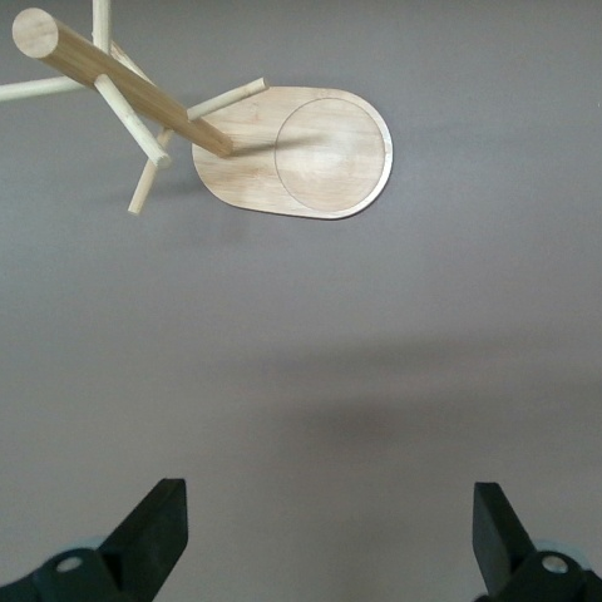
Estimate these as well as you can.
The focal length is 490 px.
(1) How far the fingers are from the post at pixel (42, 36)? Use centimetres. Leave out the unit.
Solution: 26.4
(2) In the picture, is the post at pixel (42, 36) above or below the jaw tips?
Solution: above
